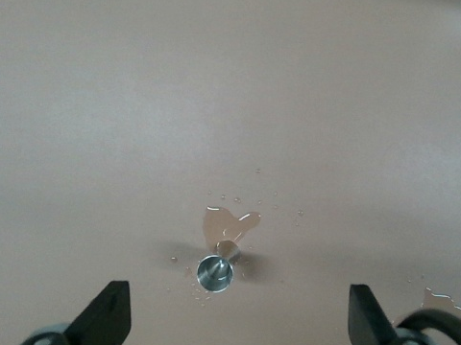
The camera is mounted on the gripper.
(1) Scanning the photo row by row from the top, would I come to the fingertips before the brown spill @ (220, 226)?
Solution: No.
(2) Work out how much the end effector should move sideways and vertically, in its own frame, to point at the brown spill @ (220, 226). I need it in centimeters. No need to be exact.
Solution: Shift 6 centimeters left and 8 centimeters down.
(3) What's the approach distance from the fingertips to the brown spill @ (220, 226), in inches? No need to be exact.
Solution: It's 17 inches.
